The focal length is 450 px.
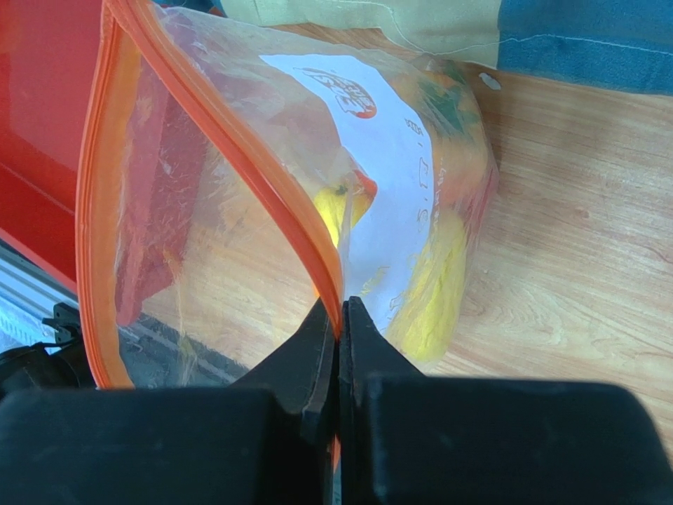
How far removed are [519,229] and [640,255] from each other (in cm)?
7.7

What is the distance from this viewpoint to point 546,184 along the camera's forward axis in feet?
1.005

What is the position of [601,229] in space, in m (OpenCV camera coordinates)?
(0.178, -0.015, 0.300)

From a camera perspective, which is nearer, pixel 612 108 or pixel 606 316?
pixel 612 108

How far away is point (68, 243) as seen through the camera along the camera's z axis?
49.7cm

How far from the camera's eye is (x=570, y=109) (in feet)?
0.943

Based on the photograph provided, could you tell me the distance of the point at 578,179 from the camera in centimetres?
29.8

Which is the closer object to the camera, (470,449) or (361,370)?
(470,449)

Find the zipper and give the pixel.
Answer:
[92, 231]

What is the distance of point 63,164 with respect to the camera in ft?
1.712

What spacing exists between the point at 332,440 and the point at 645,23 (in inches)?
7.56

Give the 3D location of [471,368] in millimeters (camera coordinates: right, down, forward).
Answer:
(111, 95, 371)

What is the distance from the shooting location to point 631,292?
30.2cm

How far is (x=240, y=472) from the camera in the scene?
0.033 m

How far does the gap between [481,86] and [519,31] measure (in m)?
0.091

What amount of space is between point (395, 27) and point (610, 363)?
0.896ft

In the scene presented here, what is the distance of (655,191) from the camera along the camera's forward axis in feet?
0.918

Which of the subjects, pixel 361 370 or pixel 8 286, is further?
pixel 8 286
